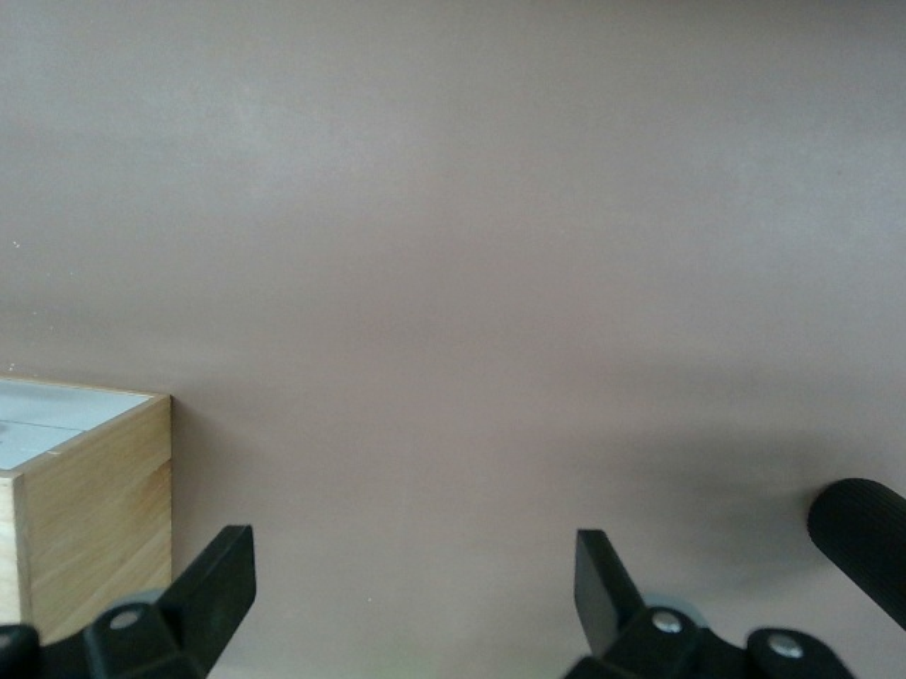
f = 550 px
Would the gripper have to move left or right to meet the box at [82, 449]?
left

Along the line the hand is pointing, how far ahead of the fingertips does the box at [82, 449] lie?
around 300 mm

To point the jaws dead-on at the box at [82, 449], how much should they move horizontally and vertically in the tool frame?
308 mm to the left, then 68 mm down

